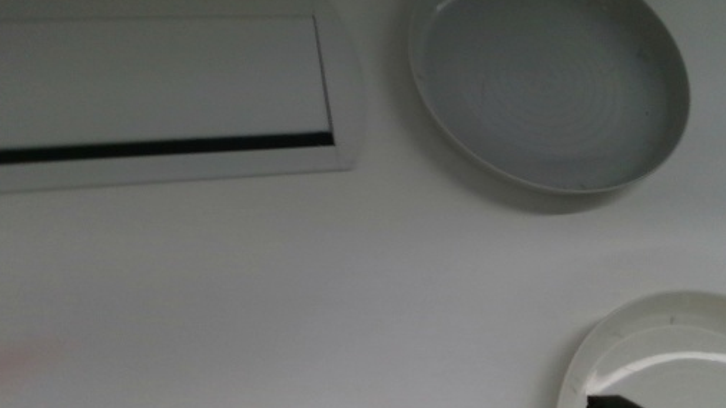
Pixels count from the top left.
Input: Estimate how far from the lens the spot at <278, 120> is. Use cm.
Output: 40.8
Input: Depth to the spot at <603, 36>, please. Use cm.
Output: 44.9
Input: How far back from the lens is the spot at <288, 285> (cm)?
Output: 36.3
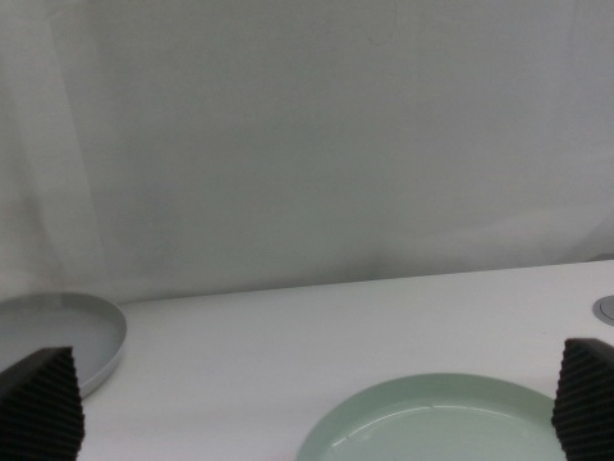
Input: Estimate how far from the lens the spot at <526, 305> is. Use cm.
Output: 53.8
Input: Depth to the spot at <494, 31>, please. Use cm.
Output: 55.3
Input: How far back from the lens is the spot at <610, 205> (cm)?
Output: 62.9
